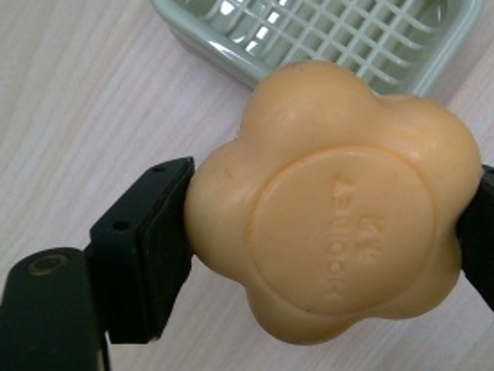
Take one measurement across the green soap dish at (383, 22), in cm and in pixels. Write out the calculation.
True span ≈ 11.7 cm
Opposite edges: (174, 33), (468, 33)
Span in the image = 468 - 174 = 294 px
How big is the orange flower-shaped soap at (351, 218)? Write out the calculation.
True span ≈ 6.3 cm
Opposite edges: (204, 163), (459, 259)
Span in the image = √((459 - 204)² + (259 - 163)²) = 272 px
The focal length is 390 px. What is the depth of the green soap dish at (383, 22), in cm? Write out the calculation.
Distance from the camera = focal length × true span / span in the image = 390 × 11.7 / 294 = 15.5 cm
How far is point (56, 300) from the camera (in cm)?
6.1
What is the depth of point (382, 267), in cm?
8.0
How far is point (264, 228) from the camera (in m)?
0.077
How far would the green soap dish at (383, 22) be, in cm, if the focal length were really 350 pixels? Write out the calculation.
Distance from the camera = focal length × true span / span in the image = 350 × 11.7 / 294 = 13.9 cm
